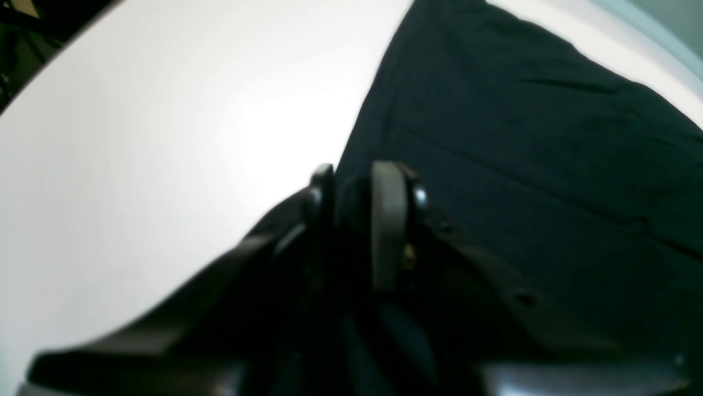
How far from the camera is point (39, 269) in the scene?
157mm

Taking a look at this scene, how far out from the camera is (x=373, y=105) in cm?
24.7

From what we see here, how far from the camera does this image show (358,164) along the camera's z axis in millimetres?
219

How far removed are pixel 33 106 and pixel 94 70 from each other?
46 millimetres

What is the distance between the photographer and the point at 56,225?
0.551 feet

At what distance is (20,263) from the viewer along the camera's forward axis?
0.156 metres

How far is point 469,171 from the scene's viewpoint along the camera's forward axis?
0.242 m

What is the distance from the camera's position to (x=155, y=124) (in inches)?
8.14

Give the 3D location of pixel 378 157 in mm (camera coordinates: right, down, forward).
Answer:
(16, -33, 226)

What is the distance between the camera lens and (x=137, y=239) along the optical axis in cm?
17.1

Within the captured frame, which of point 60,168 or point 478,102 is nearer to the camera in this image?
point 60,168

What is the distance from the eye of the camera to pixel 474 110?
270 mm

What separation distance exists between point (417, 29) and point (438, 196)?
0.184m

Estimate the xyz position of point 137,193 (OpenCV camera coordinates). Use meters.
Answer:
(-0.136, -0.005, 0.183)

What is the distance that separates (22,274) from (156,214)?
0.069 metres

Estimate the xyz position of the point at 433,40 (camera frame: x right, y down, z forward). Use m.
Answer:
(0.075, -0.160, 0.296)

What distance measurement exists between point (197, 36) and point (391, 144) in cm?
18.9

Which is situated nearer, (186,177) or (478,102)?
(186,177)

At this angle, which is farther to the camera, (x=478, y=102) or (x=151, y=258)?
(x=478, y=102)

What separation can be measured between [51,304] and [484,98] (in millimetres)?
340

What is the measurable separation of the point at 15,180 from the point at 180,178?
0.311 feet
